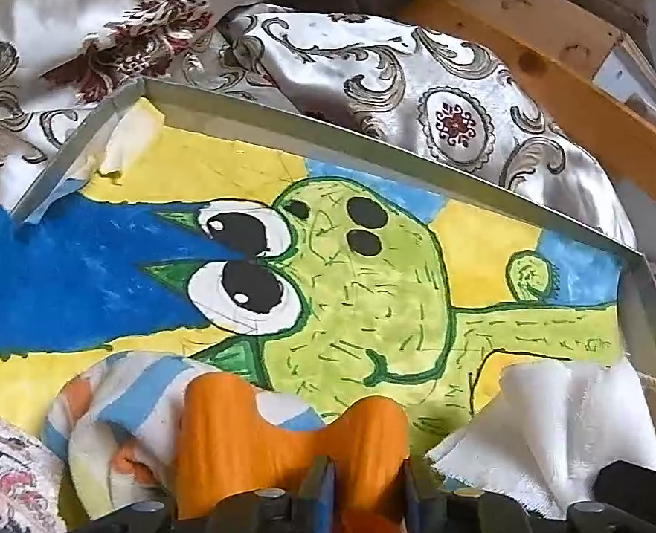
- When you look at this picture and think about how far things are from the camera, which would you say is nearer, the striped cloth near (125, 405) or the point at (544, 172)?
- the striped cloth near (125, 405)
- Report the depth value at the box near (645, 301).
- 32.2 cm
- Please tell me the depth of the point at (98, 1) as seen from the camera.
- 36.9 cm
